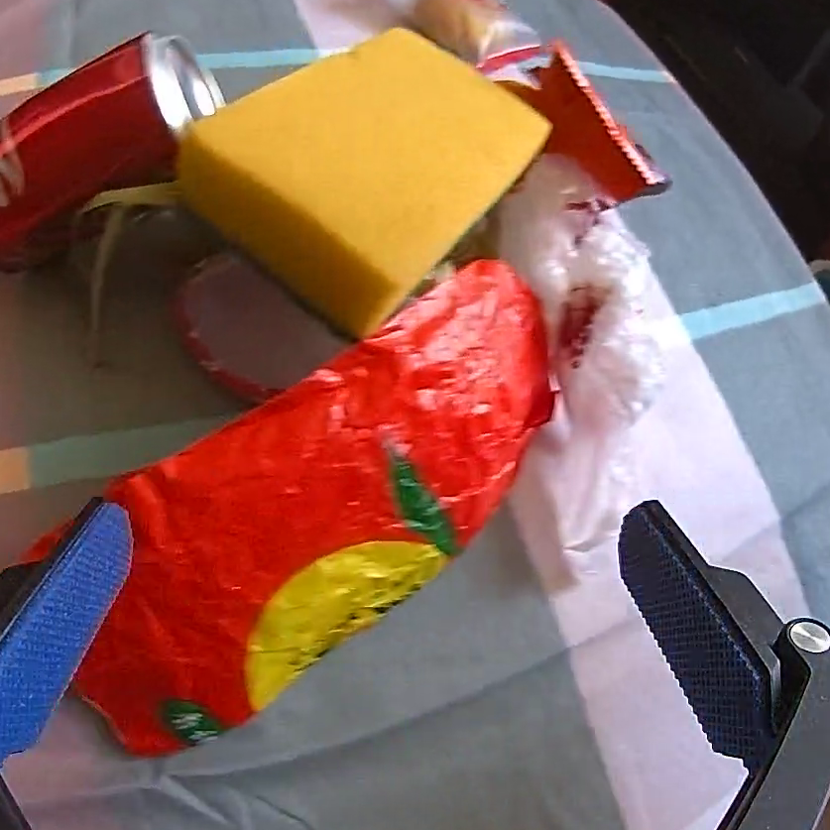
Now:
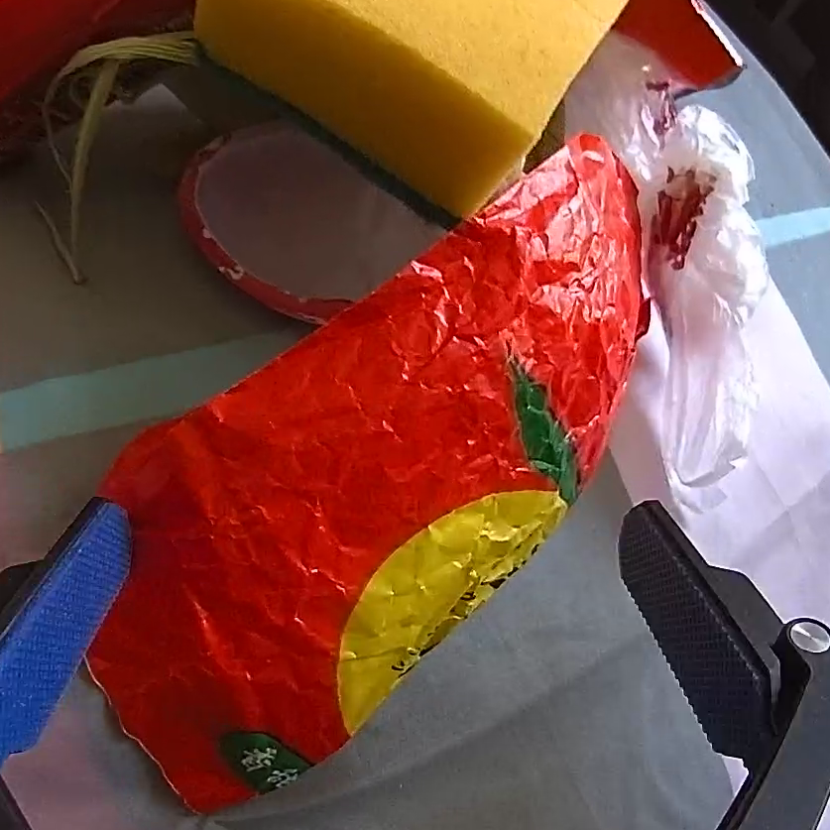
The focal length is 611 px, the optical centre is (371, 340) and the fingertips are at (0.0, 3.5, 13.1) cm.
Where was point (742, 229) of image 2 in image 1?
[634, 334]
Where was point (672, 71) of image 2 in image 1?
[599, 189]
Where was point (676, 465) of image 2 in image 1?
[564, 530]
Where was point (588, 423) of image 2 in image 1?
[461, 494]
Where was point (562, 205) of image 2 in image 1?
[441, 327]
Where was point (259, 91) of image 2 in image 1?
[223, 239]
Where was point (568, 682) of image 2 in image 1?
[462, 700]
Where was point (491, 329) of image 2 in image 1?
[375, 421]
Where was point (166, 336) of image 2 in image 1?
[161, 410]
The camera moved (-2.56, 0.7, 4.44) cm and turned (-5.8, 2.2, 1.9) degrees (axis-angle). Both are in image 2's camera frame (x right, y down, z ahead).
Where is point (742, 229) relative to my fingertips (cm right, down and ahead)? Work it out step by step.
In image 1: (634, 334)
Lens distortion: too large to triangulate
Estimated depth ≈ 15.0 cm
Right of the camera ≈ 10.6 cm
Down from the camera ≈ -3.2 cm
Offset = (right, down, depth) - fingertips = (10.6, -3.2, 15.0) - (0.0, 3.5, 13.1) = (10.6, -6.7, 1.9) cm
Between the fingers? no
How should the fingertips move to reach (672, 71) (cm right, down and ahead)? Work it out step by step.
In image 1: (599, 189)
Lens distortion: too large to triangulate
Estimated depth ≈ 17.6 cm
Right of the camera ≈ 10.3 cm
Down from the camera ≈ -9.2 cm
Offset = (right, down, depth) - fingertips = (10.3, -9.2, 17.6) - (0.0, 3.5, 13.1) = (10.3, -12.7, 4.5) cm
Between the fingers? no
